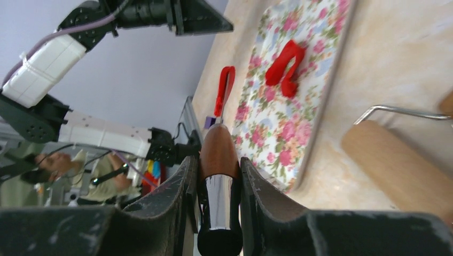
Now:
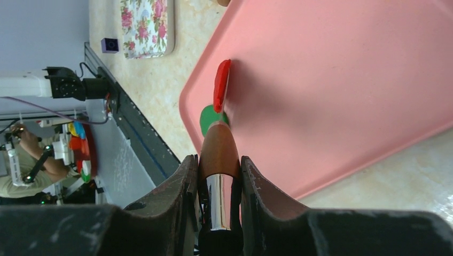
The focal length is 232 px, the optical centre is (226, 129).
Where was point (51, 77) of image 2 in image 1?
[152, 142]
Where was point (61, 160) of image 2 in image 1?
[131, 180]
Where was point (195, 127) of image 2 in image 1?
out of view
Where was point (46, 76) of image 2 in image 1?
[149, 139]
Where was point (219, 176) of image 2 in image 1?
moved
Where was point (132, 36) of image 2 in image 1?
[242, 132]
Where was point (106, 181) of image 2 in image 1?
hidden
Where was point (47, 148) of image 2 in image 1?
[124, 166]
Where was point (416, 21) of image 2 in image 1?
out of view
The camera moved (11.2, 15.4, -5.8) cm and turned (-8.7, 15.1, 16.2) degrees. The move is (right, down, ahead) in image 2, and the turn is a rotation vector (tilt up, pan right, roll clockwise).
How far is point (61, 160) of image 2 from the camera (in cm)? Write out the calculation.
Match in image 1: (131, 180)
Lens distortion: small
Without the rotation = (131, 180) rotated by (8.7, -15.1, -16.2) degrees = (71, 185)
Shift in y = 185 − 160 = 25 px
Pixels from centre = 185 − 129 = 56 px
Depth = (focal length × move down − pixels from centre × move ahead) / shift = (232 × 15.4 − 56 × (-5.8)) / 25 = (3572.8 − (-324.8)) / 25 = 3897.6 / 25 = 155.9 cm
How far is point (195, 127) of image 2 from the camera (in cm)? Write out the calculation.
Match in image 1: out of view, so can't triangulate
Depth ≈ 37.3 cm
